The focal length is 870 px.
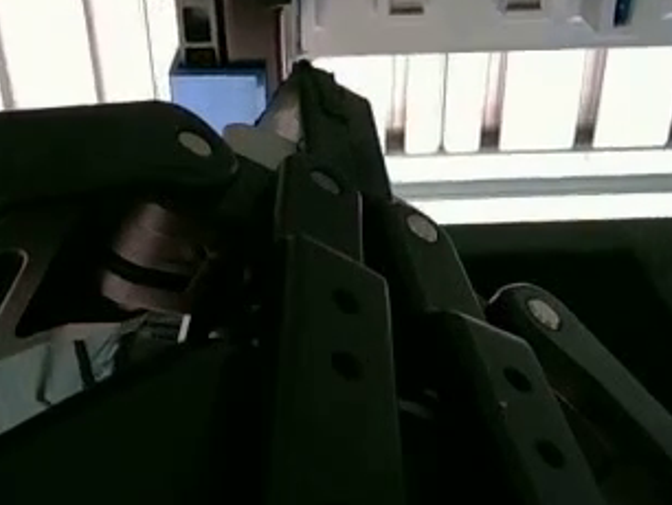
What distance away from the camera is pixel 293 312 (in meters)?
0.09

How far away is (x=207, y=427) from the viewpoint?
0.259 ft

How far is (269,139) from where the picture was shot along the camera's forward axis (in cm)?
13.8

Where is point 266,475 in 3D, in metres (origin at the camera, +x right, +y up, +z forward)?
(-0.006, -0.017, 0.069)

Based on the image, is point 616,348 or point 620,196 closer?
point 620,196

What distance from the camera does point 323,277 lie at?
95 mm

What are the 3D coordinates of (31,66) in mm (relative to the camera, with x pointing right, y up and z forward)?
(-124, 76, 340)

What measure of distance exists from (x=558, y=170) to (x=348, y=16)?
11.8cm

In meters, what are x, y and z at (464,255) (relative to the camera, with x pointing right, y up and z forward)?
(0.199, -0.003, 1.393)

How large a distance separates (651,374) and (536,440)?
46.35 inches

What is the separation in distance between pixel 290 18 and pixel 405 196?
213mm

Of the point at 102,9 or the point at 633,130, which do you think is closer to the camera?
the point at 102,9

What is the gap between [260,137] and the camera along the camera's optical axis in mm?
137

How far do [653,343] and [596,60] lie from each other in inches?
37.74

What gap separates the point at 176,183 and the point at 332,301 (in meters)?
0.03

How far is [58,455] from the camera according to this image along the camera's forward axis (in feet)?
0.23

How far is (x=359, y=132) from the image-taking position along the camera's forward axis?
0.15 m

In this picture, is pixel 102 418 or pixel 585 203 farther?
pixel 585 203

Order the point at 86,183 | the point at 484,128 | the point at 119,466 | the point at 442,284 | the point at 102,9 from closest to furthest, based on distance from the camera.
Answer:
the point at 119,466, the point at 86,183, the point at 442,284, the point at 102,9, the point at 484,128

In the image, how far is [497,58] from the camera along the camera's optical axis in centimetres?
35.0

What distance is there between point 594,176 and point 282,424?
1.113 feet

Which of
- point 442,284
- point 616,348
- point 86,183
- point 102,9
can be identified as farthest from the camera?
point 616,348

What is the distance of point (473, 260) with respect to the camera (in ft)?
4.56
